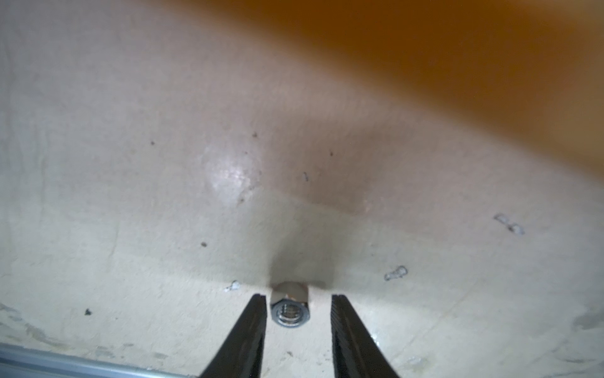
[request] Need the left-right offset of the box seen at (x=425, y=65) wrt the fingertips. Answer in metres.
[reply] right: 0.041 metres
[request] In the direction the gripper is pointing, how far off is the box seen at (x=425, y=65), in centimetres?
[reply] 1.6 centimetres
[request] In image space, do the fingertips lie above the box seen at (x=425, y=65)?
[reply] no
